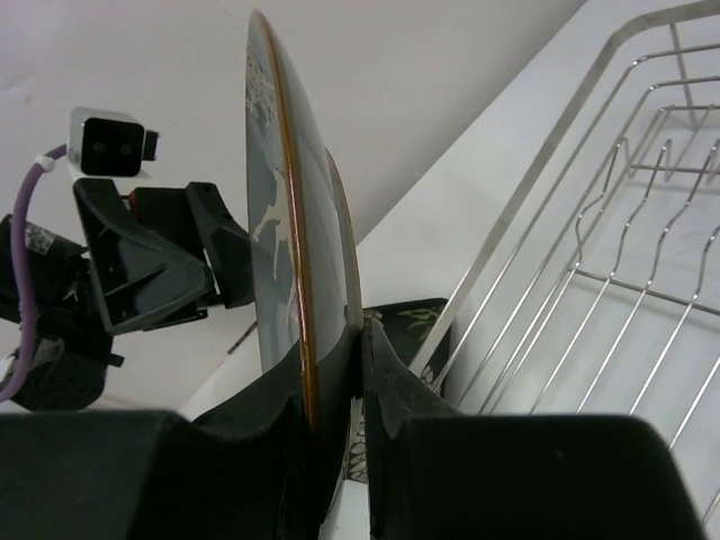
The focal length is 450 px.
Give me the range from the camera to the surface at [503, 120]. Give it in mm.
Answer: 571 millimetres
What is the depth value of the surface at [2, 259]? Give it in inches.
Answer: 12.0 inches
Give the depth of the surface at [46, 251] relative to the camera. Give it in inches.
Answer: 12.5 inches
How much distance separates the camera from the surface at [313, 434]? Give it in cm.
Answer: 9.5 centimetres
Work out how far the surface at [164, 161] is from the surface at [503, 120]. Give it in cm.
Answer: 44.2 centimetres
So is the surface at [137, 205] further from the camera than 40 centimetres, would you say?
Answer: no
